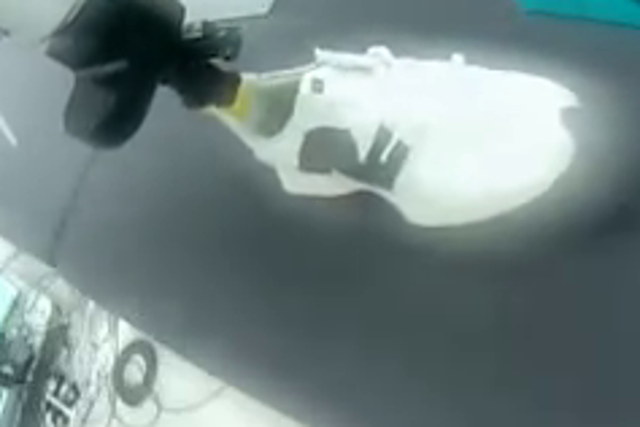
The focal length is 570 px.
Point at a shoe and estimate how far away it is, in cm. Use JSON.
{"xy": [460, 141], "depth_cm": 36.2}
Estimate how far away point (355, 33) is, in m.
0.54
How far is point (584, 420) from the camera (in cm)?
35.4
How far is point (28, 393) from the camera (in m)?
1.75
